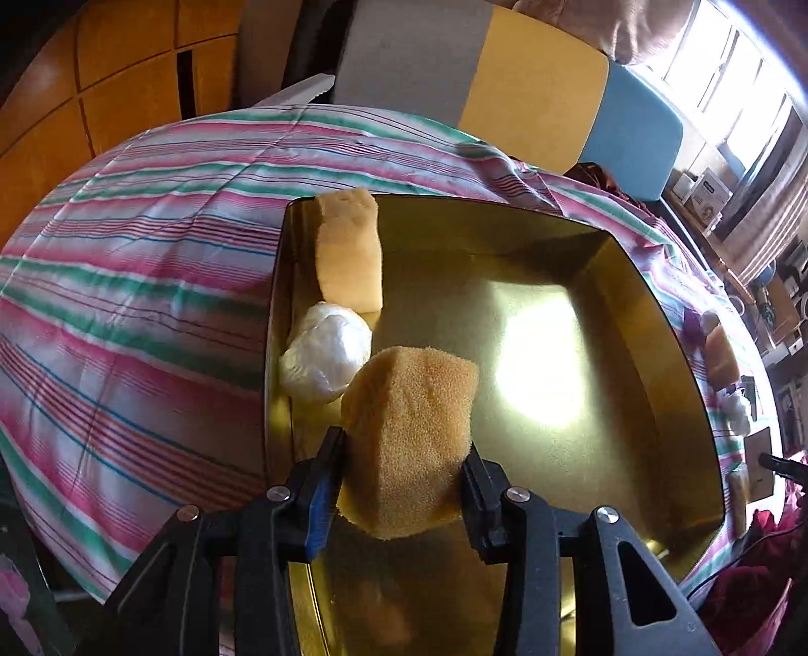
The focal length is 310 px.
Q: Compared with the orange-brown sponge at pixel (412, 434), does the pale yellow sponge at pixel (349, 253) need the focus ring turned more toward infinity?
A: yes
Q: For someone standing behind the camera and looking the same way, is the gold tray at pixel (632, 283) to their right or left?
A: right
